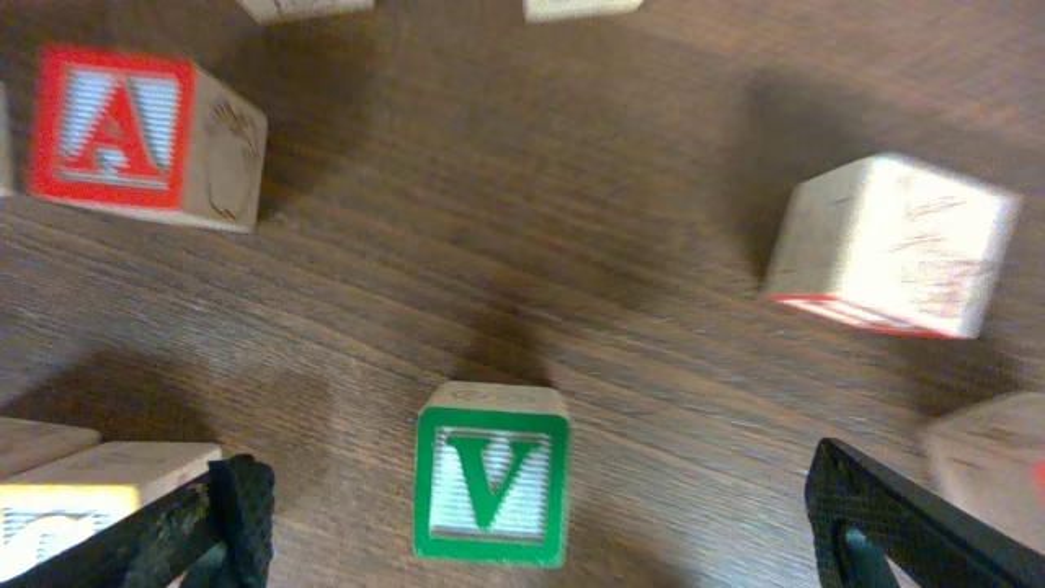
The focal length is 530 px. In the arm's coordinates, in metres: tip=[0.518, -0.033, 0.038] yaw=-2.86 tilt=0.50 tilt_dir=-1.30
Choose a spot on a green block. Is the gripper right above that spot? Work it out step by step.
Green block: pixel (492, 467)
Going straight down, the gripper lands at: (518, 469)
Offset right in the picture ≈ -0.005 m
Offset up in the picture ≈ 0.000 m
Picture right, in the arm's axes = (cos(yaw), sin(yaw)) = (cos(-2.86), sin(-2.86)) = (-0.961, -0.278)
Picture up, in the arm's axes = (-sin(yaw), cos(yaw)) = (0.278, -0.961)
Move = offset right * picture right + offset up * picture up = -0.005 * (-0.961, -0.278) + 0.000 * (0.278, -0.961) = (0.005, 0.001) m
New position = tip + move = (0.518, -0.033) + (0.005, 0.001) = (0.523, -0.032) m
Distance to move = sqrt(0.005^2 + 0.001^2) = 0.005 m
Lined up (within 0.02 m)? 0.005 < 0.02, so yes
